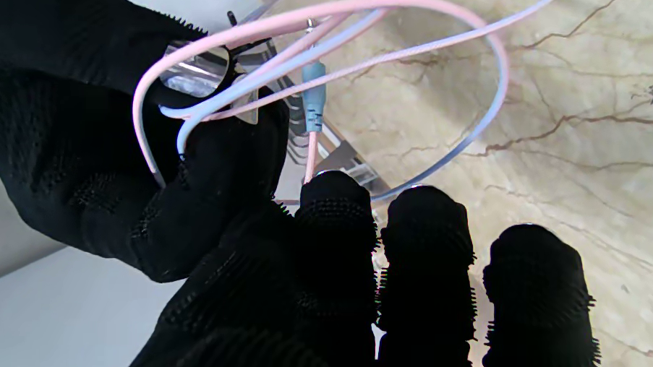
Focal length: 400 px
Along the camera's viewing axis, the spot at (32, 243) is 72.8 cm out.
Along the camera's viewing axis, the spot at (571, 173) is 25.7 cm out.
Along the camera's viewing axis, the spot at (4, 325) is 61.8 cm out.
Along the camera's viewing axis, the spot at (454, 113) is 35.4 cm out.
Along the camera's viewing axis, the spot at (58, 254) is 69.7 cm out.
Along the camera's viewing axis, the spot at (574, 92) is 22.7 cm out.
Taking depth into account, the spot at (571, 173) and the spot at (32, 243) are 85.5 cm apart.
